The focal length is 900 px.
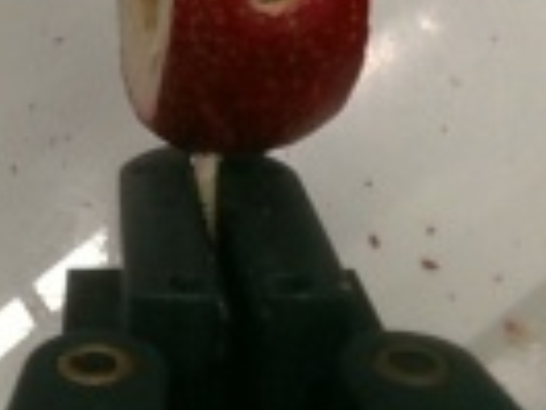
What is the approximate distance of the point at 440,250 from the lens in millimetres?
145

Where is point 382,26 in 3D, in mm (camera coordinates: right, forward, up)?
(18, 156, 30)

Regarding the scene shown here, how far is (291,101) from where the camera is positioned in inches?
3.39

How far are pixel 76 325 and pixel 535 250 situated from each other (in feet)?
0.288

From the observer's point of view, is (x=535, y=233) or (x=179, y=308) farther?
(x=535, y=233)

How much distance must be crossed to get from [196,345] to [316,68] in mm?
27

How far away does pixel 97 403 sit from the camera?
0.065m

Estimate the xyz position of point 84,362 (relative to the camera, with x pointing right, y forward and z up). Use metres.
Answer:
(-0.015, 0.072, -0.013)

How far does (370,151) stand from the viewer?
14.7 centimetres

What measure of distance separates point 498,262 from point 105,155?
2.46 inches

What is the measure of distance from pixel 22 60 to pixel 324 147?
5.0 cm

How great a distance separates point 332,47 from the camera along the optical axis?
83 millimetres

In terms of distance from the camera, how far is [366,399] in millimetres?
69

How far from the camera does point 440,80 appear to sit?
15.5cm

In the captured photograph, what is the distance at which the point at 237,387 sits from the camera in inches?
3.21

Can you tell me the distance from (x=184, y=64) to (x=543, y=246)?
3.34 inches

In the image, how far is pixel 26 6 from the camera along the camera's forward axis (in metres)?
0.142

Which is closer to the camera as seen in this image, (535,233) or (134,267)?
(134,267)

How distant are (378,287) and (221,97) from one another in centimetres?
6.3

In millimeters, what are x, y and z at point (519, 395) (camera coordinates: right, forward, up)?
(33, 132, -26)
